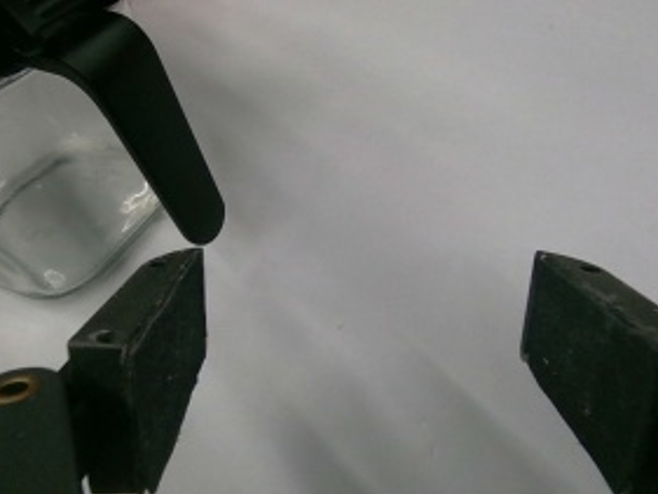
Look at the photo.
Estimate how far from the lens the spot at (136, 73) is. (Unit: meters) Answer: Maybe 0.104 meters.
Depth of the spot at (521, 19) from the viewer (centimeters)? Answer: Its depth is about 23.3 centimeters.
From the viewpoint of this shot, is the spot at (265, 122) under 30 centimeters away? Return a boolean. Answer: true
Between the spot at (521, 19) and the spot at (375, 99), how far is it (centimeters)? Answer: Straight line: 8.8 centimeters.
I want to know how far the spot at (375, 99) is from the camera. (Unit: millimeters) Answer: 203 millimeters.
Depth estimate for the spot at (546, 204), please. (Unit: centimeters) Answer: Roughly 15.9 centimeters.
